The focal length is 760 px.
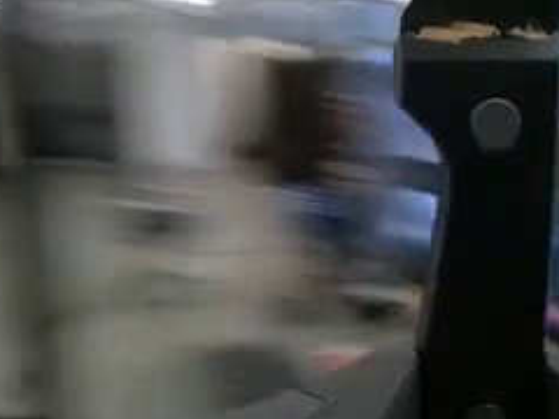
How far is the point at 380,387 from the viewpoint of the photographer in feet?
0.261

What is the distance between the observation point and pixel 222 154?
4.380 m

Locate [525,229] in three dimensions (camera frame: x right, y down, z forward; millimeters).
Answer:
(31, 2, 91)

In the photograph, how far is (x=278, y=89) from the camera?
422.4 cm

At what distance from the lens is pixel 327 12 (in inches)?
169.39

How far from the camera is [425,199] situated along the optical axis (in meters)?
1.369

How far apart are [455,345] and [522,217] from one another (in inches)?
0.73

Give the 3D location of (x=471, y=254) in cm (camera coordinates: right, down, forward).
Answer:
(2.4, 0.6, 9.3)

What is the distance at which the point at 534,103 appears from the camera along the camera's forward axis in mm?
90

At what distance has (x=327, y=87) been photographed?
410.6cm

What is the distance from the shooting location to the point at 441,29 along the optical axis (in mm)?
93

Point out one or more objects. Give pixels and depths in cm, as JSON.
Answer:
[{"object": "black-handled knife", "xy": [485, 133], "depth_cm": 9.2}]
